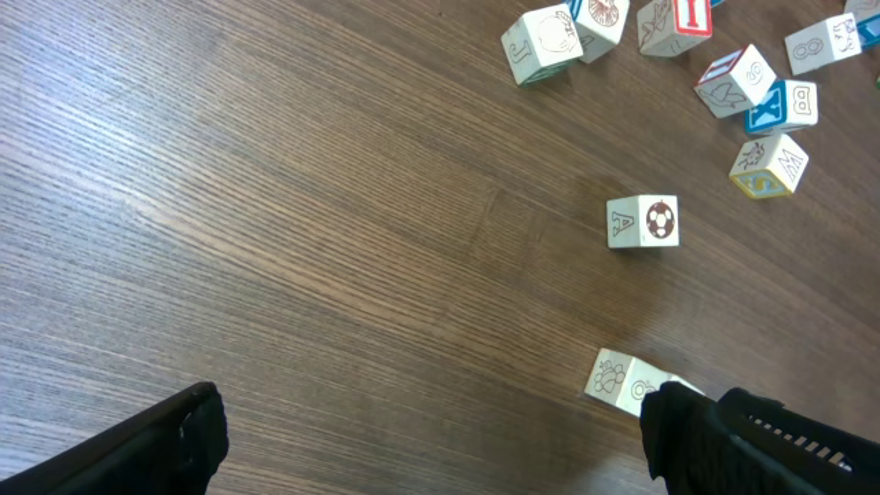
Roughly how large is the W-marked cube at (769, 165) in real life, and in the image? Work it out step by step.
True size ≈ 4.7 cm
Opposite edges: (753, 199), (785, 135)
Apparent size = √((785 − 753)² + (199 − 135)²) = 72 px
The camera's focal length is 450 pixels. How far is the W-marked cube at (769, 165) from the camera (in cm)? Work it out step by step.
Distance from the camera = focal length × true size / apparent size = 450 × 4.7 / 72 = 29.4 cm
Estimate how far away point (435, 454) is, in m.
0.245
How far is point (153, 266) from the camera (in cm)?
20.5
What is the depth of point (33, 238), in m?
0.191
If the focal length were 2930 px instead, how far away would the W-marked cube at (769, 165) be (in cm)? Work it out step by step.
Distance from the camera = focal length × true size / apparent size = 2930 × 4.7 / 72 = 191.3 cm
